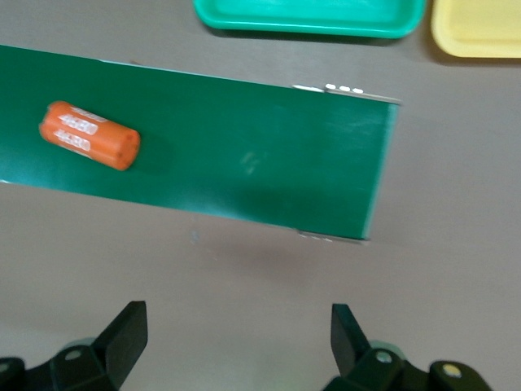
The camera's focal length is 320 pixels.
Query: camera image wise should i go up or down to be aiming at the yellow tray at [469, 28]
Result: up
Query: would 0.1 m of forward travel leave the gripper short of the yellow tray at [469, 28]
(yes/no)
Result: Yes
Query: In the wrist cam, what up/down offset separates the end effector's pointing axis from the orange cylinder at [69, 126] (m)? No need to be exact. Use signs: + is down.
Result: -0.11
Query: Sideways adjustment for the yellow tray at [469, 28] (m)? No need to be exact. Positive means right.
Result: 0.25
